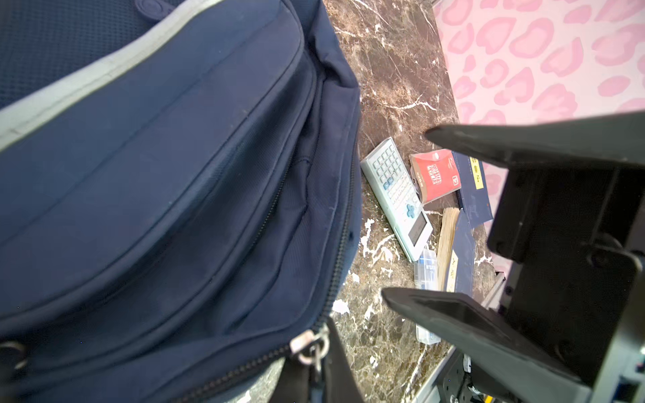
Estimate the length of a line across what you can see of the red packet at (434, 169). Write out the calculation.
Real size ≈ 8.6 cm
Opposite edges: (428, 152), (443, 196)
Apparent size = sqrt((443 - 428)^2 + (196 - 152)^2) = 46 px
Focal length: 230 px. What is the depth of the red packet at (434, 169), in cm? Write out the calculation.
Depth = focal length * real size / apparent size = 230 * 8.6 / 46 = 43.0 cm
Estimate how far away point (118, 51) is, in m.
0.09
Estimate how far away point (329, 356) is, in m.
0.07
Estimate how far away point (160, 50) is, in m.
0.10
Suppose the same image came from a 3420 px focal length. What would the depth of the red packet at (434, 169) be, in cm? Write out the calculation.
Depth = focal length * real size / apparent size = 3420 * 8.6 / 46 = 639.4 cm
